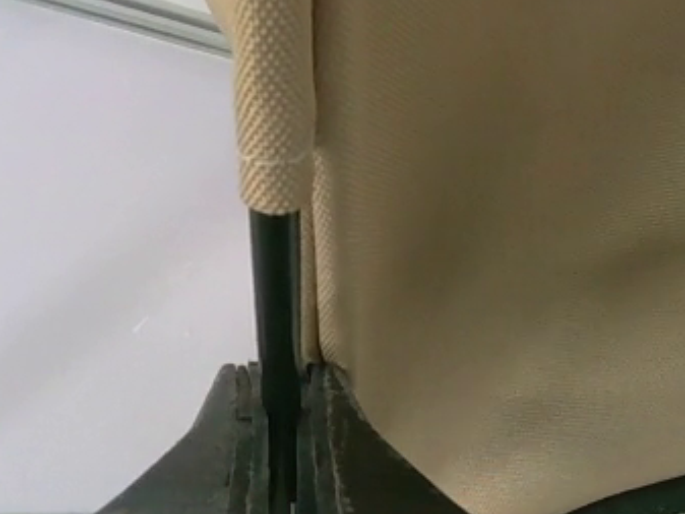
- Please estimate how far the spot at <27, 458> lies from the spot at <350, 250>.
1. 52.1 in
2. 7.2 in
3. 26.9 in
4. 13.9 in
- 3. 26.9 in
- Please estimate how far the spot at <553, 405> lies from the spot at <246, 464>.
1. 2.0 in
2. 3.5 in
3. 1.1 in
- 2. 3.5 in
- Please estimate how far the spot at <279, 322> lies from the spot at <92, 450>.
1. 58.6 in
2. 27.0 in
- 2. 27.0 in
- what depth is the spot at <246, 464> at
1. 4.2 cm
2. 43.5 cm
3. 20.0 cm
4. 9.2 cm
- 4. 9.2 cm
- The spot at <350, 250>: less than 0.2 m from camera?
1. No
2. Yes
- 2. Yes
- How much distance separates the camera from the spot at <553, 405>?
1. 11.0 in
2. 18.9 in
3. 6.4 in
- 3. 6.4 in
